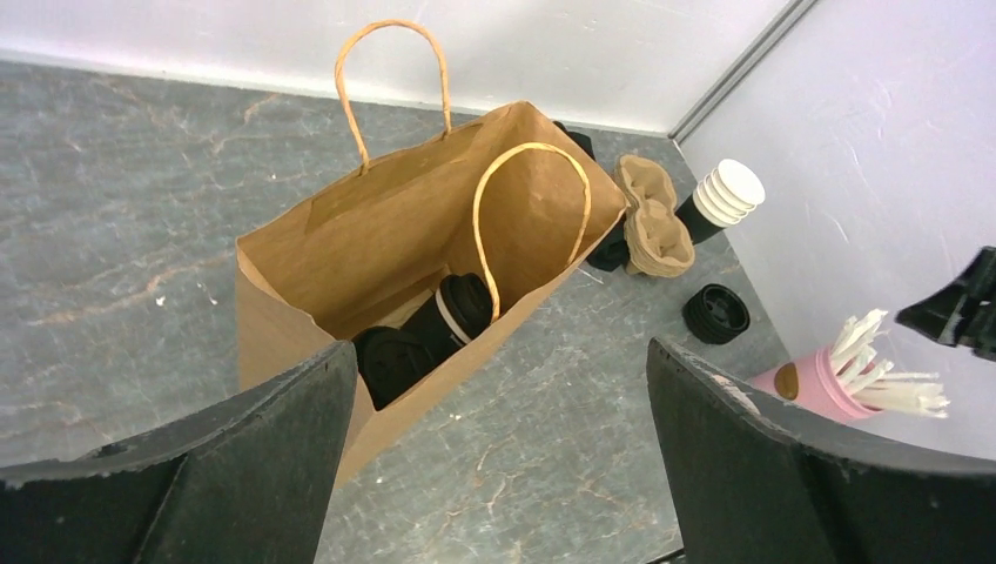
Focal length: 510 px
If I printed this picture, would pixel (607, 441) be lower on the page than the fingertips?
Yes.

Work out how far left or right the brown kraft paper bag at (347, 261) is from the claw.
Best guess: 12.2 centimeters left.

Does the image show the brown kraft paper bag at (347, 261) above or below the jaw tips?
In the image, the brown kraft paper bag at (347, 261) is above the jaw tips.

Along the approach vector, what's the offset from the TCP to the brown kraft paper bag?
Around 18.8 centimeters forward.

